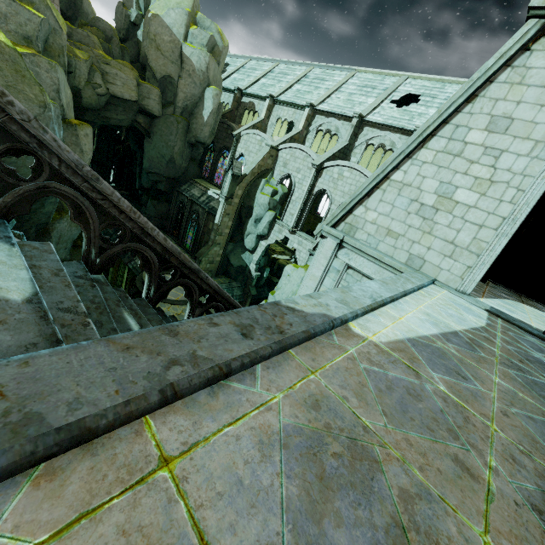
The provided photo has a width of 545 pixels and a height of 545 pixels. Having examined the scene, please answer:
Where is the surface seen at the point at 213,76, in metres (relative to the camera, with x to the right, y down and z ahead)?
(-6.08, -20.17, 28.00)

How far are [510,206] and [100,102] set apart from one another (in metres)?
30.1

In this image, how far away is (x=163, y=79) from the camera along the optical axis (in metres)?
27.0

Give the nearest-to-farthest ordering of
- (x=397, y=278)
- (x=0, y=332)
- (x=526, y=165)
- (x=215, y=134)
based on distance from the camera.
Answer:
(x=0, y=332), (x=397, y=278), (x=526, y=165), (x=215, y=134)

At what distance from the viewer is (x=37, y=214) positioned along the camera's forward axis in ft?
37.2

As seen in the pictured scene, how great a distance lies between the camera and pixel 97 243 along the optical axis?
132 inches

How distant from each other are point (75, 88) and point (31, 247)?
2457cm

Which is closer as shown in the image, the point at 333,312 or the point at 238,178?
the point at 333,312

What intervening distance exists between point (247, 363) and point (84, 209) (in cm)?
267

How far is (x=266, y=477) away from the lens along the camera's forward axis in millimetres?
1291

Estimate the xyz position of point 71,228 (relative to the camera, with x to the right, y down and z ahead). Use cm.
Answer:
(-1049, -228, 1419)

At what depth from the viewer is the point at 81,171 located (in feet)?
9.11

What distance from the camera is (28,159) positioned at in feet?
30.1

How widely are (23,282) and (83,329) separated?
518 mm

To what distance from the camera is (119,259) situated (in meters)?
31.3

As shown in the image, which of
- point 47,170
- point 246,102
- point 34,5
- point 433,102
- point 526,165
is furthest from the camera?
point 246,102

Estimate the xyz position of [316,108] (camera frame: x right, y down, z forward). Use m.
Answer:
(4.56, -17.05, 28.34)

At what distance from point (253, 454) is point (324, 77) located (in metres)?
38.6

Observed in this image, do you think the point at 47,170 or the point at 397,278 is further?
the point at 397,278

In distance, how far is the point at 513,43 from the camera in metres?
5.97

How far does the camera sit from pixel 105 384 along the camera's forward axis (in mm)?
1320

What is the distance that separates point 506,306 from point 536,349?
3736mm

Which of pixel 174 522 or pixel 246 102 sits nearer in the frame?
pixel 174 522
